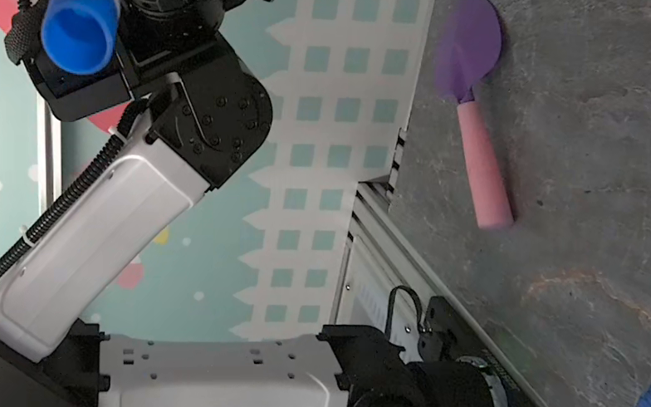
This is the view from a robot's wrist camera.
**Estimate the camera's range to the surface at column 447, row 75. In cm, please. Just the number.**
57

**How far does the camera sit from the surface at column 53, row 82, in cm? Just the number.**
30

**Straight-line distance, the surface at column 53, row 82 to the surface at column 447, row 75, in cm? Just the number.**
38

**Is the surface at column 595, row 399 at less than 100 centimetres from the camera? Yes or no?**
yes

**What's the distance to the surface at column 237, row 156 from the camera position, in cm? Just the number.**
34

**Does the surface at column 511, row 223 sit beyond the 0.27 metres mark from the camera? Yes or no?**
yes

